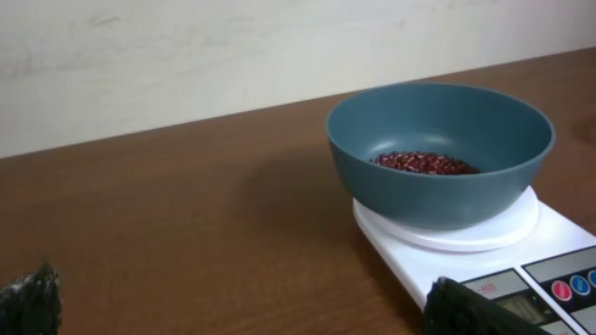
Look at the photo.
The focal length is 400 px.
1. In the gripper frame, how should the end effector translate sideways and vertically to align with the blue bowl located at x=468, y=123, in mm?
Aligning the claw with the blue bowl located at x=468, y=123 in gripper coordinates takes 208 mm to the right and 63 mm down.
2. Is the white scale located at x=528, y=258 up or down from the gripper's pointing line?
In the tool frame, pointing straight at the white scale located at x=528, y=258 requires the gripper to move down.
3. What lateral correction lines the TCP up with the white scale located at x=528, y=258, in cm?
20.5 cm to the right to line up with the white scale located at x=528, y=258.
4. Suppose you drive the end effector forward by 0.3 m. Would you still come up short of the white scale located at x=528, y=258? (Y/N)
N
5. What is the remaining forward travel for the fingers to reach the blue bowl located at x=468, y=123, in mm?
Approx. 277 mm.
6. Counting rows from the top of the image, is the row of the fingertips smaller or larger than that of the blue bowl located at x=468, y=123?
The row number is larger for the fingertips.
